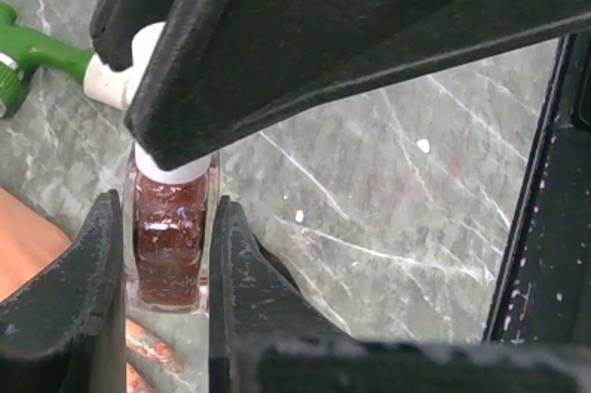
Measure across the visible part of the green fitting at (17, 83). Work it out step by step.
True size ~ 6.5 cm
Edge pixels: (2, 116), (41, 33)
Size in the image = sqrt((41 - 2)**2 + (116 - 33)**2) = 92 px
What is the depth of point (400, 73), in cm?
10.5
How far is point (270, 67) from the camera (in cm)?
10.2
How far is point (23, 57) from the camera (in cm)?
43.6
